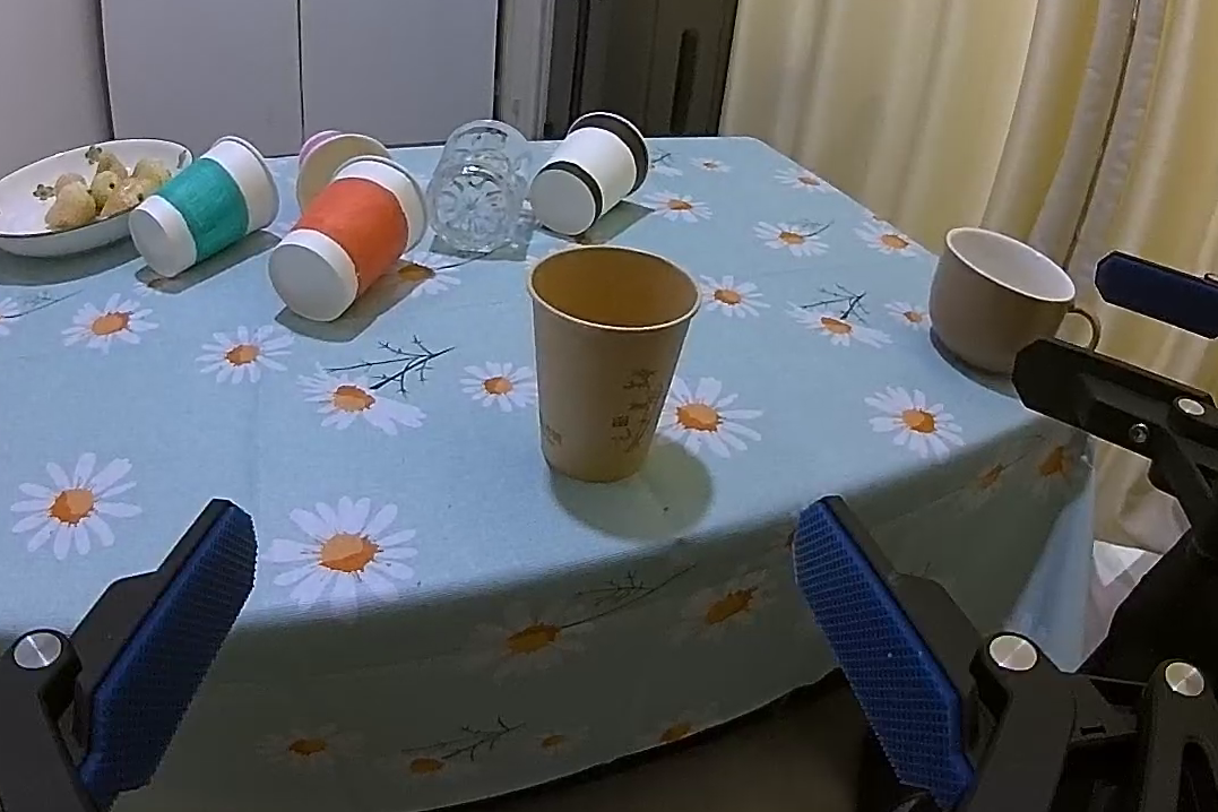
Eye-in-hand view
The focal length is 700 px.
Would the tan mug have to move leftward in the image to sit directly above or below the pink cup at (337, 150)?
yes
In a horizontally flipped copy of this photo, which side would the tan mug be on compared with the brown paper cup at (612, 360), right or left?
left
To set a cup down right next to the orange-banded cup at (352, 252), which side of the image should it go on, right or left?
left
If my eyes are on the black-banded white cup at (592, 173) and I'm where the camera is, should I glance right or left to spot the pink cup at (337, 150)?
left
